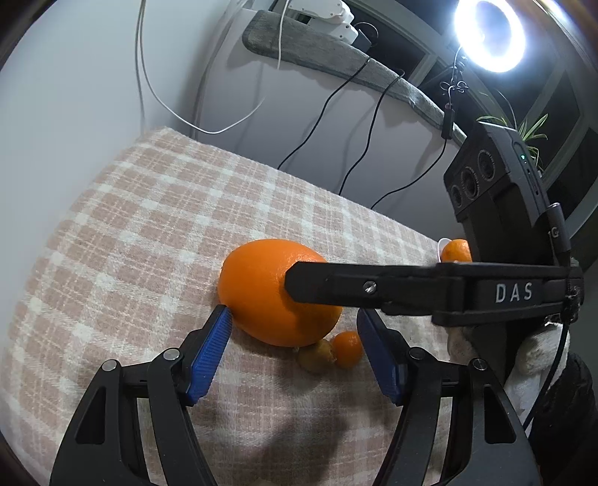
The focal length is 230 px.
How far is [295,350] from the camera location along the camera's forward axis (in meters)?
0.15

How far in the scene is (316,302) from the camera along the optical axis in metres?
0.09

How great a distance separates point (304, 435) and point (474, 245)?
15.2 centimetres

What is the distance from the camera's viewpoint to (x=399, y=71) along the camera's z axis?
0.31m

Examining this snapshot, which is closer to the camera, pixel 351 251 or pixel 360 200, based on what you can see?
pixel 351 251

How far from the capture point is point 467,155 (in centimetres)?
8.9

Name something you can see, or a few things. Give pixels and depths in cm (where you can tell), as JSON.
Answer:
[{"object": "large orange", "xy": [261, 295], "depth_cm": 10.8}, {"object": "small brownish fruit", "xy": [316, 356], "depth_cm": 13.2}, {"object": "plant", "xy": [530, 135]}, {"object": "ring light", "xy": [486, 33]}, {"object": "pink checked cloth", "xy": [149, 232], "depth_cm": 14.8}, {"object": "small orange fruit", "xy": [348, 348], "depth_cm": 14.5}]

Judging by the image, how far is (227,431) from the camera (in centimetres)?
9.4

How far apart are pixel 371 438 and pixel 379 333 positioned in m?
0.11

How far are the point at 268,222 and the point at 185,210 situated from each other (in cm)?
7.6

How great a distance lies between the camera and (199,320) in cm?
13.1

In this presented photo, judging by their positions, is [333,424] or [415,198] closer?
[333,424]

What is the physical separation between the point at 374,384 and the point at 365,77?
43.2 cm

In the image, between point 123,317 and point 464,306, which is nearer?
point 464,306

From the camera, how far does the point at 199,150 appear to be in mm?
227

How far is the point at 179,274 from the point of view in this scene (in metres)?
0.14

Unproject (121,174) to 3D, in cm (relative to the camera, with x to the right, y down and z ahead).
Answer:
(-16.2, -6.9, 16.2)

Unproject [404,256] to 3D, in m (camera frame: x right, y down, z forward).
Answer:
(0.145, 0.011, 0.279)
